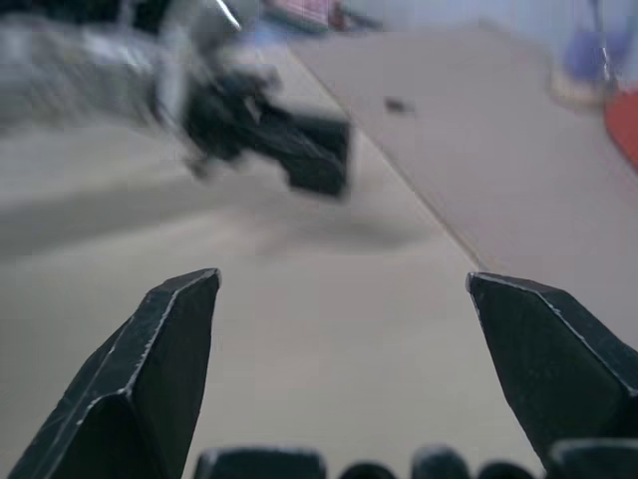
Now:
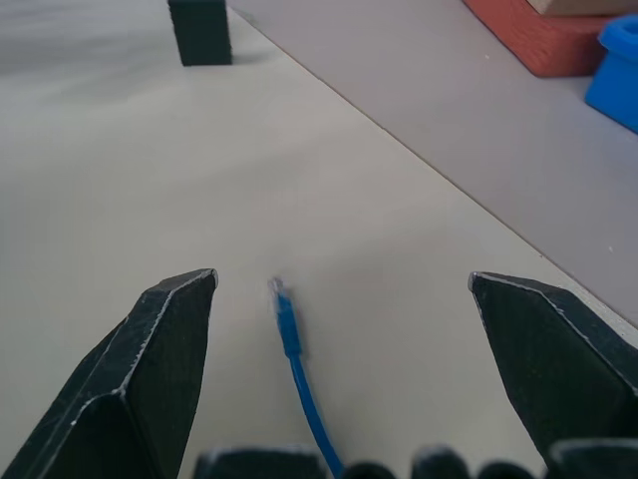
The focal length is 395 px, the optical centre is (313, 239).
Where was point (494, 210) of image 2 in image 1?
out of view
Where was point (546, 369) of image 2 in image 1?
on the gripper
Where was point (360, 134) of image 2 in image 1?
hidden
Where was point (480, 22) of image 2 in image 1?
out of view
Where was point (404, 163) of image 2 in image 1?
hidden
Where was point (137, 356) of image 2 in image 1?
on the gripper
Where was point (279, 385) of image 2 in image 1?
out of view
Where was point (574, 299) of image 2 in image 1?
on the gripper
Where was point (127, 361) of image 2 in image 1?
on the gripper
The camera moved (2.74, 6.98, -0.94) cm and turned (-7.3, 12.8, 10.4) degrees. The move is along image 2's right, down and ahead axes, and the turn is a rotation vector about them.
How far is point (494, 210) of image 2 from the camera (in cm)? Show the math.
In image 1: out of view, so can't triangulate
Estimated depth ≈ 25.3 cm
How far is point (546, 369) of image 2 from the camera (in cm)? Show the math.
In image 1: it moves with the camera, so can't triangulate
Estimated depth ≈ 7.2 cm
